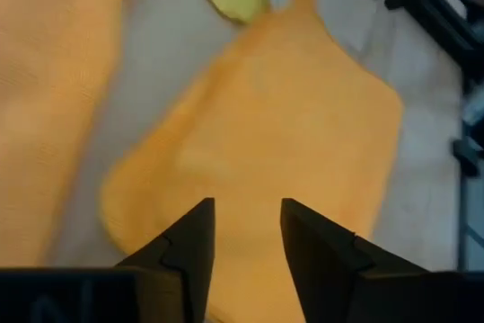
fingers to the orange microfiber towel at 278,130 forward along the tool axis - 0.14 m
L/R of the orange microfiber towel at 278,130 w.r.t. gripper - right
